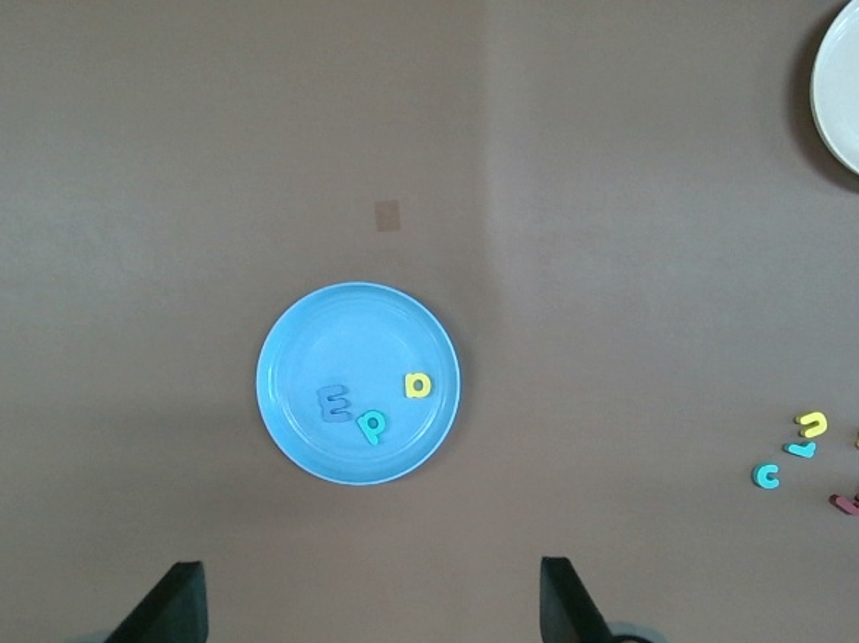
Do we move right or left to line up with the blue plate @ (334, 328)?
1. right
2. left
2. left
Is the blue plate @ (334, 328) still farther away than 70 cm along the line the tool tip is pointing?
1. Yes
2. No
2. No
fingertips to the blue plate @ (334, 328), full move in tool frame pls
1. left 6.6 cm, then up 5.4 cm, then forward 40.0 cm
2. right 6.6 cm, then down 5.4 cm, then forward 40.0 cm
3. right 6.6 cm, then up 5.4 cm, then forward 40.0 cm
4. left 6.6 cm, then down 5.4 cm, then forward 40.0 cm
1. left 6.6 cm, then up 5.4 cm, then forward 40.0 cm
